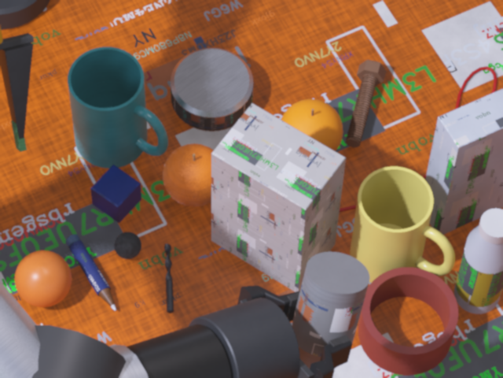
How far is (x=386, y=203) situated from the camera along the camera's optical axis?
1.76m

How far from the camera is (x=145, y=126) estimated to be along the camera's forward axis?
181.7cm

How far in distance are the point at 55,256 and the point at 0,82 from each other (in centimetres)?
24.5

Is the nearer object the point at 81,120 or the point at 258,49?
the point at 81,120

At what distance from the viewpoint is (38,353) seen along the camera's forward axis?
130.6cm

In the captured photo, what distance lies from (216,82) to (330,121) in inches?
5.11

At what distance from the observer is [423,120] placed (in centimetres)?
186.5

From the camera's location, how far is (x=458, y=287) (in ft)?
5.71

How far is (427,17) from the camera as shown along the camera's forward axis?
1.93 meters

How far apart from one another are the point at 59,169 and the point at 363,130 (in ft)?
1.02

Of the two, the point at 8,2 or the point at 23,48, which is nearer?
the point at 23,48

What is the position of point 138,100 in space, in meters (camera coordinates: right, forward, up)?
(-0.110, 1.753, 0.086)

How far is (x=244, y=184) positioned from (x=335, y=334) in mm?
254

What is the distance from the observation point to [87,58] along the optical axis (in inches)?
69.82

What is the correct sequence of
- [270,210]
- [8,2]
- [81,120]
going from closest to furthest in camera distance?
[270,210], [81,120], [8,2]

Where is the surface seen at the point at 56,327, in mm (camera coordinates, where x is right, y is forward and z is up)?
(-143, 1316, -101)

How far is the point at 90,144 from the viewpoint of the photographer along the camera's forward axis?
1.80 m
